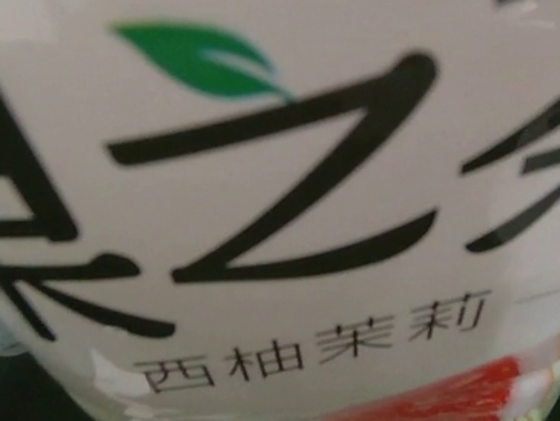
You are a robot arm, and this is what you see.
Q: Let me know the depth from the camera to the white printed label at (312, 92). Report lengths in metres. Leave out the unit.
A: 0.046
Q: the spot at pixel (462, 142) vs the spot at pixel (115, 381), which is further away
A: spot at pixel (115, 381)
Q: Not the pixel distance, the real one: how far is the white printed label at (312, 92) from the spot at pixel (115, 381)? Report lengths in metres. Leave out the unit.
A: 0.044
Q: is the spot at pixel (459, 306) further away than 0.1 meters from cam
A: no
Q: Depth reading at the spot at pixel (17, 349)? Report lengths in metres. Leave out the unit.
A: 0.079
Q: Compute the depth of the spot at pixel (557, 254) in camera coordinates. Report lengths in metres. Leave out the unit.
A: 0.060
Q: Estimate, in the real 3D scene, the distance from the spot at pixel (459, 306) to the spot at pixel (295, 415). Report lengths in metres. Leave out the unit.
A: 0.026
